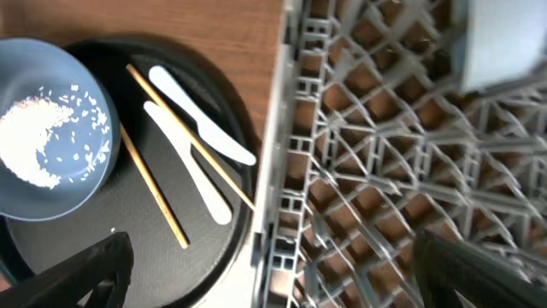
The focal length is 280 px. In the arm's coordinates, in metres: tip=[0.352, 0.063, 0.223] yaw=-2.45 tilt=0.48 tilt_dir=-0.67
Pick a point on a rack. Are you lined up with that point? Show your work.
Rack: pixel (385, 155)
Going straight down, the gripper lands at: (292, 191)
Offset right in the image ≈ 0.103 m
Offset up in the image ≈ 0.042 m
Image right, in the arm's axes = (cos(yaw), sin(yaw)) = (cos(-2.45), sin(-2.45)) = (-0.770, -0.638)
Image up, in the arm's axes = (-sin(yaw), cos(yaw)) = (0.638, -0.770)
Move = offset right × image right + offset up × image up = 0.103 × (-0.770, -0.638) + 0.042 × (0.638, -0.770) = (-0.053, -0.098) m
Target = tip + move = (0.352, 0.063) + (-0.053, -0.098) = (0.299, -0.035) m
Length of the move = √((-0.053)² + (-0.098)²) = 0.111 m
Lined up (within 0.02 m)? 0.111 ≥ 0.02, so no
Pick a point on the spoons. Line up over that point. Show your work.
Spoons: pixel (202, 115)
Going straight down, the gripper lands at: (292, 191)
Offset right in the image ≈ -0.104 m
Offset up in the image ≈ 0.086 m
Image right, in the arm's axes = (cos(yaw), sin(yaw)) = (cos(-2.45), sin(-2.45)) = (-0.770, -0.638)
Image up, in the arm's axes = (-sin(yaw), cos(yaw)) = (0.638, -0.770)
Move = offset right × image right + offset up × image up = -0.104 × (-0.770, -0.638) + 0.086 × (0.638, -0.770) = (0.135, 0.000) m
Target = tip + move = (0.352, 0.063) + (0.135, 0.000) = (0.487, 0.063) m
Length of the move = √(0.135² + 0.000²) = 0.135 m
Lined up already (within 0.02 m)? 0.135 ≥ 0.02, so no
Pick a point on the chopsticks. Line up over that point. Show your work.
Chopsticks: pixel (154, 188)
Going straight down, the gripper lands at: (292, 191)
Offset right in the image ≈ -0.170 m
Offset up in the image ≈ 0.000 m
Image right, in the arm's axes = (cos(yaw), sin(yaw)) = (cos(-2.45), sin(-2.45)) = (-0.770, -0.638)
Image up, in the arm's axes = (-sin(yaw), cos(yaw)) = (0.638, -0.770)
Move = offset right × image right + offset up × image up = -0.170 × (-0.770, -0.638) + 0.000 × (0.638, -0.770) = (0.131, 0.108) m
Target = tip + move = (0.352, 0.063) + (0.131, 0.108) = (0.483, 0.171) m
Length of the move = √(0.131² + 0.108²) = 0.170 m
Lined up already (within 0.02 m)? 0.170 ≥ 0.02, so no
